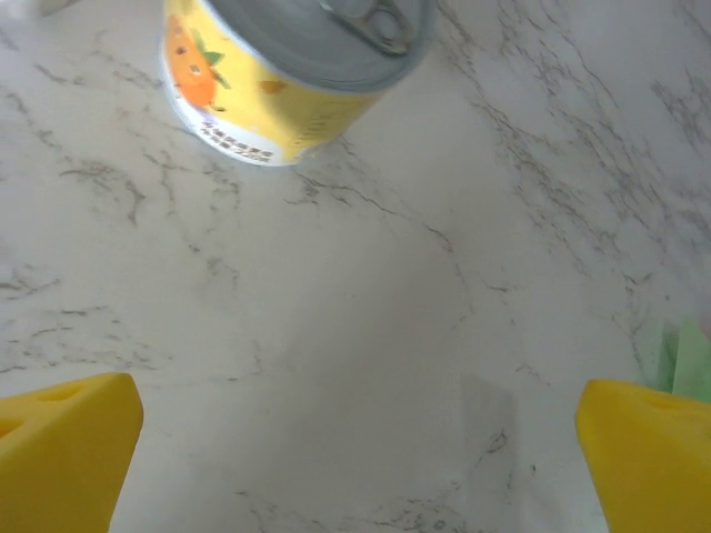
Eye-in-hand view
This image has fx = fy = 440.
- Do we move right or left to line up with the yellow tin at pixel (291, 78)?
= left
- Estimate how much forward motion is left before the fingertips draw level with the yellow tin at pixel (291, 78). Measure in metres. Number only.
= 0.049
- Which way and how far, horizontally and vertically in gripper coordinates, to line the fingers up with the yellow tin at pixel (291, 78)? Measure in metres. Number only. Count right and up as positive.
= -0.018, 0.060
